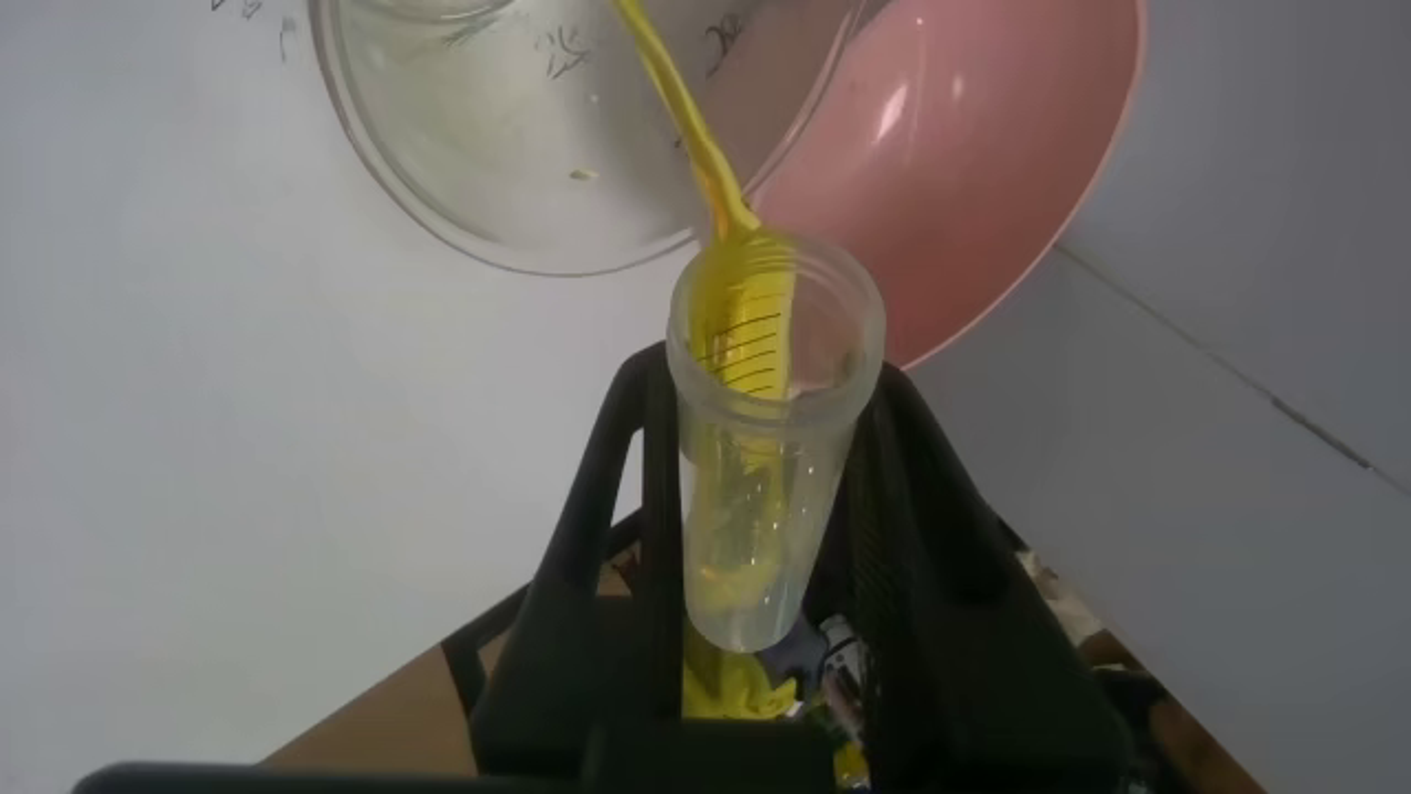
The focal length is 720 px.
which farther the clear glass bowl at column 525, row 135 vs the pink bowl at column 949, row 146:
the pink bowl
